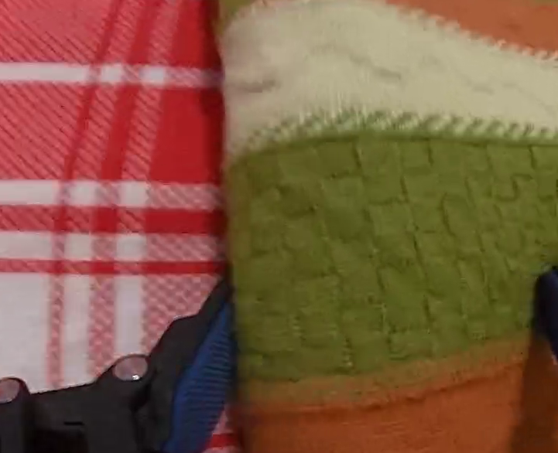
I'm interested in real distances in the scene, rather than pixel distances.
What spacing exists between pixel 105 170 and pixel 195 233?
0.03 metres

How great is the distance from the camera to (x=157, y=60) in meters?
0.14

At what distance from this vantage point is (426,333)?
0.09 metres

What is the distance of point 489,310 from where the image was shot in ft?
0.31

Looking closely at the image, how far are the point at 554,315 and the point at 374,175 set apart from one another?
2.05 inches

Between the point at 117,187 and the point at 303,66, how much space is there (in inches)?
2.35

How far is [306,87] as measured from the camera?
0.10m

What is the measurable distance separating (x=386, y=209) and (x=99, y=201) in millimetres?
76

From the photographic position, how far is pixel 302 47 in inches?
4.19

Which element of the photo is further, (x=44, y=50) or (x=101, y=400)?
(x=44, y=50)

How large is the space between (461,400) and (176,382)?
2.20 inches

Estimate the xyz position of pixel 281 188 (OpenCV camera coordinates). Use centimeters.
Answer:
(0.0, -0.8, 9.8)

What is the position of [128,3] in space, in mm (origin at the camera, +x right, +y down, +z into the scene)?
(-55, -72, 144)

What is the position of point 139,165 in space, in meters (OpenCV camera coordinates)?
(-0.039, -0.016, 0.127)

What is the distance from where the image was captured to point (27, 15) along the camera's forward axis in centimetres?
13.3

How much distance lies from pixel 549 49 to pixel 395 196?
8.7 centimetres

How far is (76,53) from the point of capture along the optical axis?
13.3 centimetres

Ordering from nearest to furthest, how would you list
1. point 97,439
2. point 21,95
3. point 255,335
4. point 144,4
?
point 97,439 → point 255,335 → point 21,95 → point 144,4

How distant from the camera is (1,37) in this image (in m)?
0.13

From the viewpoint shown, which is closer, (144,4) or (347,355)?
(347,355)

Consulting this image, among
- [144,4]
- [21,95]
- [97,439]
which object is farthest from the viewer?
[144,4]

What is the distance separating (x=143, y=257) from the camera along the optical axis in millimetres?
120

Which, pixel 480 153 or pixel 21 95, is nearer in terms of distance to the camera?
pixel 480 153
